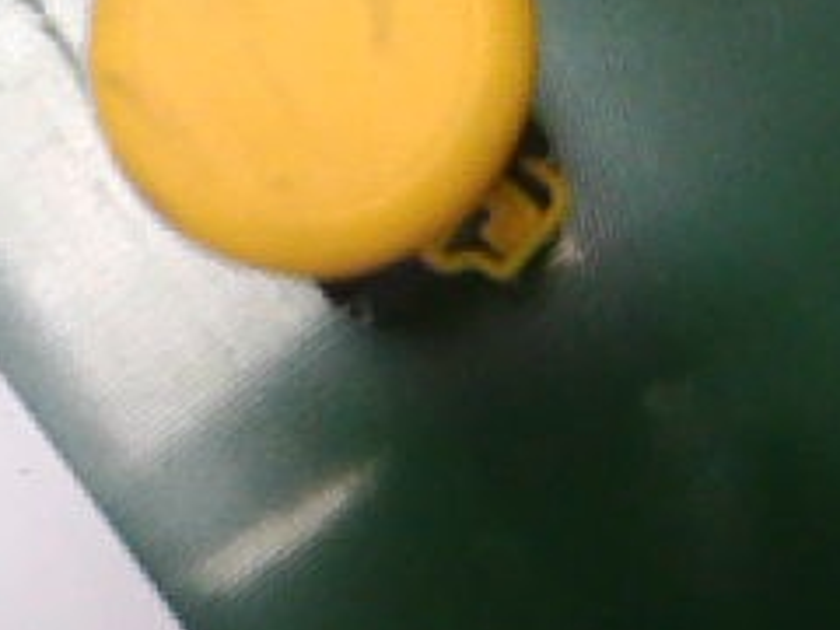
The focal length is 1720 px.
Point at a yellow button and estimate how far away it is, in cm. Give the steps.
Pixel: (313, 22)
Edge pixels: (92, 49), (533, 49)
Size in pixels = 533 − 92 = 441 px
Actual size ≈ 3.5 cm
Depth = focal length × actual size ÷ size in pixels = 1720 × 3.5 ÷ 441 = 13.7 cm
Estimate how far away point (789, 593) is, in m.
0.206
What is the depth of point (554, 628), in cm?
20.8
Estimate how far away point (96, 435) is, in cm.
21.6
